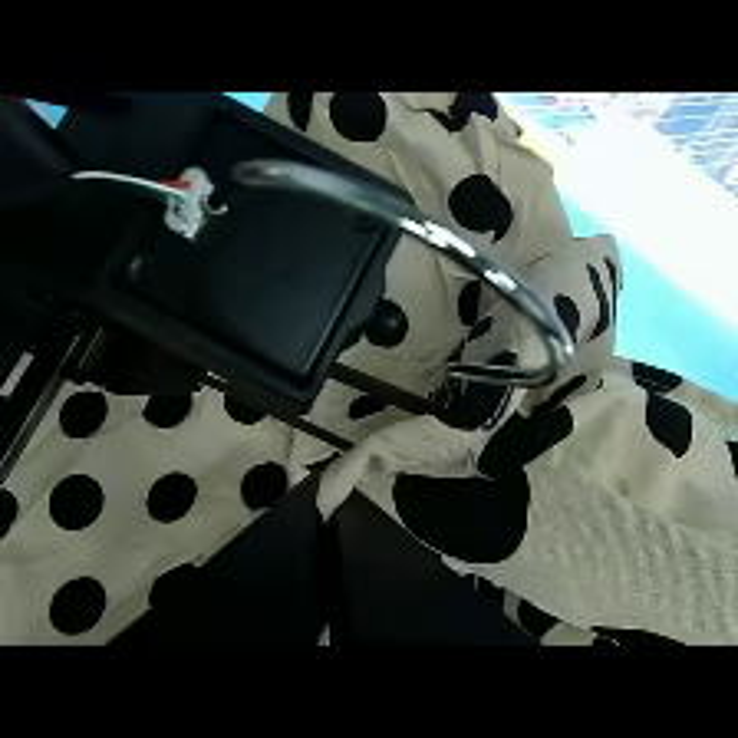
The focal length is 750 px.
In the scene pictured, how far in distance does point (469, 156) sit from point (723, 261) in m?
0.152

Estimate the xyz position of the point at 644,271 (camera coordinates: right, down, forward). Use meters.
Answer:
(0.173, -0.073, 0.403)

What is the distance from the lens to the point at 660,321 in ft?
1.320

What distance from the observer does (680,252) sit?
15.81 inches

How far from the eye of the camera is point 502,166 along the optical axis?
0.359 meters

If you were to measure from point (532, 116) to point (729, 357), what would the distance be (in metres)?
0.166

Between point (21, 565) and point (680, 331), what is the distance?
0.371m

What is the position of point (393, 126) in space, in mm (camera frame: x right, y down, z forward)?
(35, -135, 360)

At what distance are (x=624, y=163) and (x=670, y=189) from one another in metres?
0.028

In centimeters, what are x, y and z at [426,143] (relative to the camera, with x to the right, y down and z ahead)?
(5.1, -12.7, 35.9)

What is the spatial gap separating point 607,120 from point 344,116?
148 millimetres

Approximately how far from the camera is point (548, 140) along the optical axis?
40.9 centimetres

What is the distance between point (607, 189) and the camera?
40.6 cm

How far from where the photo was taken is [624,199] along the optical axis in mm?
405

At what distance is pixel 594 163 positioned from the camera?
0.406m

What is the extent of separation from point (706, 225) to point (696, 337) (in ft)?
0.194

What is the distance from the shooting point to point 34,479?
1.345 ft

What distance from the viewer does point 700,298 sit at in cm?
40.0
